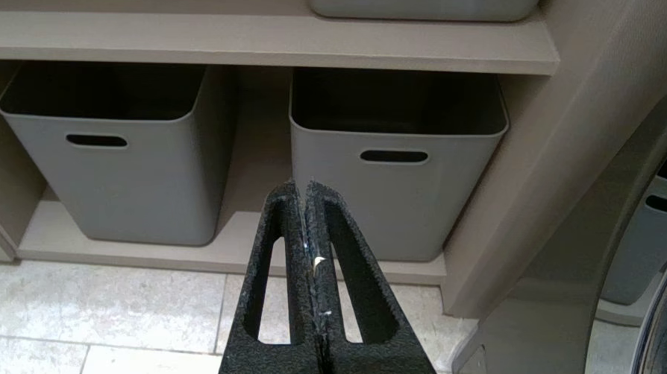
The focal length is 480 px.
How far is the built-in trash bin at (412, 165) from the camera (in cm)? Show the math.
Physical size ≈ 23.0 cm
Edge pixels: (292, 162), (483, 168)
Size in pixels = √((483 − 292)² + (168 − 162)²) = 191 px
Distance = focal length × physical size / size in pixels = 480 × 23.0 / 191 = 57.8 cm
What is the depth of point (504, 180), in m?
0.558
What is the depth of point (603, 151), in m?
0.451
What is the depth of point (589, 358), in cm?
36.7
